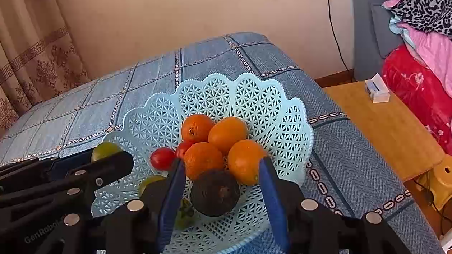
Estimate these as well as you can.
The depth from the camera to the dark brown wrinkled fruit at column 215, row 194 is 16.2 centimeters.
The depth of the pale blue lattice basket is 21.3 centimeters.
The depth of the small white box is 81.4 centimeters.
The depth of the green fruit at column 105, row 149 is 14.7 centimeters.
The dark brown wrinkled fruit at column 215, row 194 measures 3.9 centimeters across.
